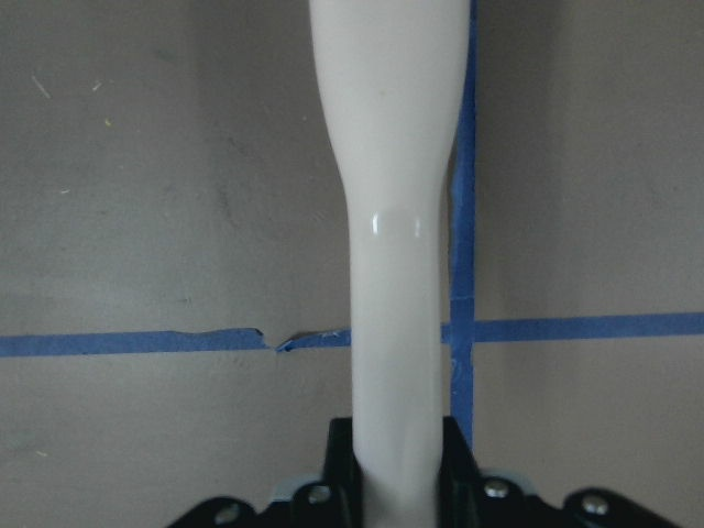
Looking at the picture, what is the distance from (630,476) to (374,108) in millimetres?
209

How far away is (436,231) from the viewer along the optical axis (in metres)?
0.131

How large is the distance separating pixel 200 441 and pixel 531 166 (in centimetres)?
18.6

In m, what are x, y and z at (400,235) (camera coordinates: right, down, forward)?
(0.012, -0.007, 0.125)

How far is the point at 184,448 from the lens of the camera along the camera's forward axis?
0.775ft

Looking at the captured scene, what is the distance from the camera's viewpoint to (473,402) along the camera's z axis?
0.221m

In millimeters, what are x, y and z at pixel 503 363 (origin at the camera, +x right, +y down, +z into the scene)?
(63, 41, 215)

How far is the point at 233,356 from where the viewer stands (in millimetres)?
220

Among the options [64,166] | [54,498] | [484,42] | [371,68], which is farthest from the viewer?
[54,498]

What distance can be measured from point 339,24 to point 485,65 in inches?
3.09

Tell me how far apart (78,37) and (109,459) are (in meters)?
0.183

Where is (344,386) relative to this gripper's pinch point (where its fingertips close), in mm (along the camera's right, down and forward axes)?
(-16, -5, 62)

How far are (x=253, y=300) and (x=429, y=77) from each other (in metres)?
0.124

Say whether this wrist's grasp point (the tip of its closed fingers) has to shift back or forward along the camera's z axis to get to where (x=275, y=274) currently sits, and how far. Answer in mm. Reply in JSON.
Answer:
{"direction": "forward", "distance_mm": 48}

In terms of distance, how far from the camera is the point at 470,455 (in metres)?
0.132

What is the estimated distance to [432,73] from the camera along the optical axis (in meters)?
0.121

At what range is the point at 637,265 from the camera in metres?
0.200

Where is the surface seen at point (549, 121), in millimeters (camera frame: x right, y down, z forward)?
(71, -52, 185)

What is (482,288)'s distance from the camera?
20.6 cm

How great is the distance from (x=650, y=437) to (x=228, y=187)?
0.686 ft

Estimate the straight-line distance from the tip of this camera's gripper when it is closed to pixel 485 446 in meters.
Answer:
0.085

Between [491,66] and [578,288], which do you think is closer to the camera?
[491,66]

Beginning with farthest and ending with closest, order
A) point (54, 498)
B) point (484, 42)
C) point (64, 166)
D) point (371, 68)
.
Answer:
point (54, 498), point (64, 166), point (484, 42), point (371, 68)

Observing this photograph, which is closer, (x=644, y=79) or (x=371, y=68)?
(x=371, y=68)

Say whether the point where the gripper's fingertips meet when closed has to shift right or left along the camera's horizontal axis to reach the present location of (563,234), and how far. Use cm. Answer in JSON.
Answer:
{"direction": "right", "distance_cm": 6.9}

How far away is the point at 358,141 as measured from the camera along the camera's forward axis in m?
0.125

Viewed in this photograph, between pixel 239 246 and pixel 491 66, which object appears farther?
pixel 239 246
